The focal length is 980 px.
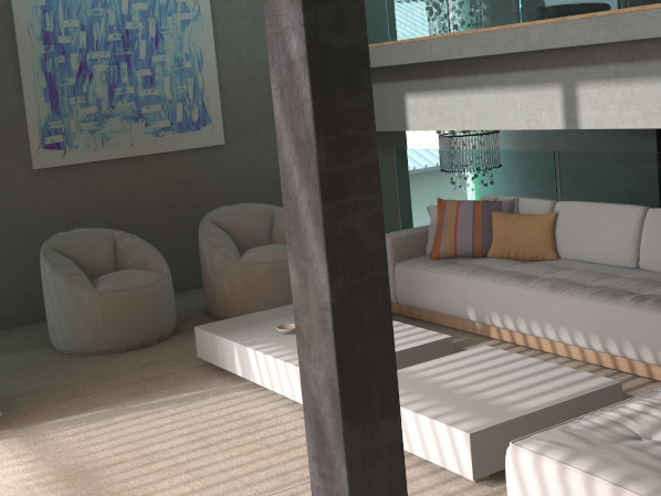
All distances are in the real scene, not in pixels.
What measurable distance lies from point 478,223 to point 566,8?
1.58 metres

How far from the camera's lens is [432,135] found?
32.9ft

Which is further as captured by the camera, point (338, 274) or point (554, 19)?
point (554, 19)

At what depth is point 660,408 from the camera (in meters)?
3.70

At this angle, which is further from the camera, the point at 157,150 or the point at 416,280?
the point at 157,150

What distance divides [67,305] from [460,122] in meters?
3.41

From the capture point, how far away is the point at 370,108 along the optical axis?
1604 mm

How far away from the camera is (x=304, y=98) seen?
61.2 inches

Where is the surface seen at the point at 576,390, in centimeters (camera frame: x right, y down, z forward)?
(109, 63, 444)

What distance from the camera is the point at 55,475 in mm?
4605

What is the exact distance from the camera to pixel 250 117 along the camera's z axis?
8.69m

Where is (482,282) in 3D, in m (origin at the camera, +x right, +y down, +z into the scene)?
(0.94, 0.21, 6.15)

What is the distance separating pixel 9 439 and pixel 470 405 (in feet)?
8.09

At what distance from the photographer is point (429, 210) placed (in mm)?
7193

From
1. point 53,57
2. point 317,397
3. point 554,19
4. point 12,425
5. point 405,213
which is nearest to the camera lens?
point 317,397

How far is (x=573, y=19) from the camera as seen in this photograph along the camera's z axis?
6.34 metres

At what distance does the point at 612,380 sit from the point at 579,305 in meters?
1.01

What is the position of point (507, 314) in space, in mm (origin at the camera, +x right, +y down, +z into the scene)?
(1067, 396, 5995)

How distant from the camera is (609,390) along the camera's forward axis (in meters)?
4.47

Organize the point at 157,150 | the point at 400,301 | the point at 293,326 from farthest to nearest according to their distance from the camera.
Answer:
the point at 157,150
the point at 400,301
the point at 293,326

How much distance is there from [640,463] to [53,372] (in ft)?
13.7

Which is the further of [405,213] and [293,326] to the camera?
[405,213]

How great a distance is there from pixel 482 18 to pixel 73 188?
3.51 metres
